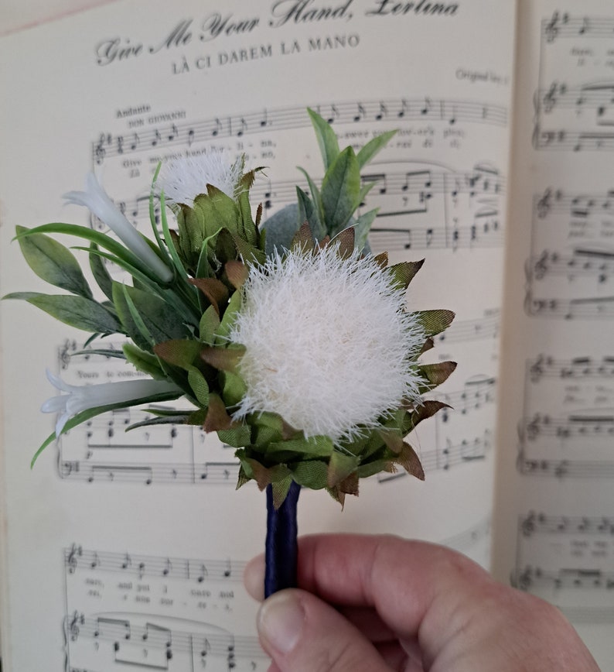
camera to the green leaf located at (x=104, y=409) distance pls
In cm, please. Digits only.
12.6
